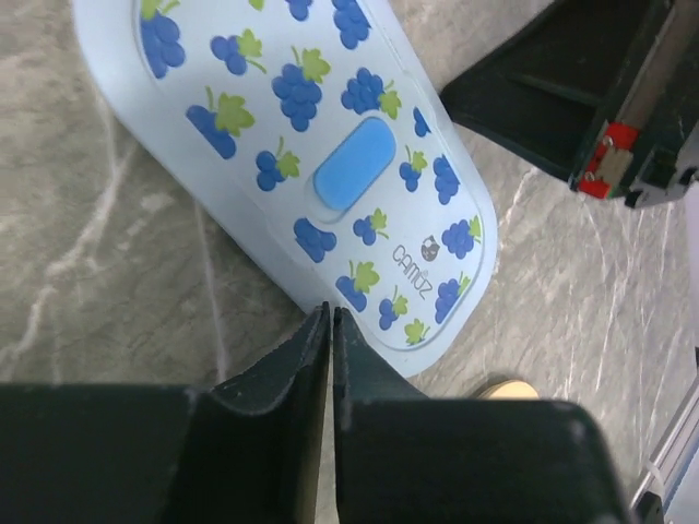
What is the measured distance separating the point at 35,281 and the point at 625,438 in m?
0.422

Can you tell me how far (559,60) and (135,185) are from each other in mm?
142

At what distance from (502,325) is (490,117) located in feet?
0.391

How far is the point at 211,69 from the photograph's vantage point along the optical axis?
126mm

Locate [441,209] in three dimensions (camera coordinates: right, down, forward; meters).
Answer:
(0.040, -0.024, 0.184)

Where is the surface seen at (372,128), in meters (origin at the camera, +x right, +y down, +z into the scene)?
(0.009, -0.051, 0.159)

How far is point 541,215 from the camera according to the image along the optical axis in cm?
24.7

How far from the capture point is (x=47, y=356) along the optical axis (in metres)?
0.116

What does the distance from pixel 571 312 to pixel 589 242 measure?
48 mm

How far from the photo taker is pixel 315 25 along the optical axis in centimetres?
14.1

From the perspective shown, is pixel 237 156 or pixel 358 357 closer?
pixel 358 357

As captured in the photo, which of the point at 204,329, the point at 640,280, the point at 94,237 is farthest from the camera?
the point at 640,280

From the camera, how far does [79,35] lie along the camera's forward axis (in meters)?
0.112

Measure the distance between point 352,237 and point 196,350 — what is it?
6.7 centimetres

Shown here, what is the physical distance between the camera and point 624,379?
1.118 ft

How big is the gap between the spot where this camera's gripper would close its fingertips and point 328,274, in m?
0.015

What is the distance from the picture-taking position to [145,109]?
0.394 feet

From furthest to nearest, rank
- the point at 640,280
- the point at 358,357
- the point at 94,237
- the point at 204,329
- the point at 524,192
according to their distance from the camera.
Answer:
the point at 640,280 > the point at 524,192 > the point at 204,329 > the point at 94,237 > the point at 358,357

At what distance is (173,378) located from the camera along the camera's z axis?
136mm

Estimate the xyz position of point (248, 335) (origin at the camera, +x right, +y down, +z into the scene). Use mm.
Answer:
(-35, 25, 149)

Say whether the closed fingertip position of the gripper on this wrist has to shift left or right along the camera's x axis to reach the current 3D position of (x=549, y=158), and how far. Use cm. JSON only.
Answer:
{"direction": "right", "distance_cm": 7.1}

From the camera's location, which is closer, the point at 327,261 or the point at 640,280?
the point at 327,261

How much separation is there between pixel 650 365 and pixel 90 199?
1.425 feet

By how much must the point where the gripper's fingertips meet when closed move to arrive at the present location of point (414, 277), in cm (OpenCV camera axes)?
(3.4, -1.2, 3.0)

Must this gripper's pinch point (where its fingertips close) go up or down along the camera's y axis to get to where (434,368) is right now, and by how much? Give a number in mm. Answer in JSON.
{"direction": "down", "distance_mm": 33}

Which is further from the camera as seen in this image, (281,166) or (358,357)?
(281,166)

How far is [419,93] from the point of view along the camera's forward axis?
171 mm
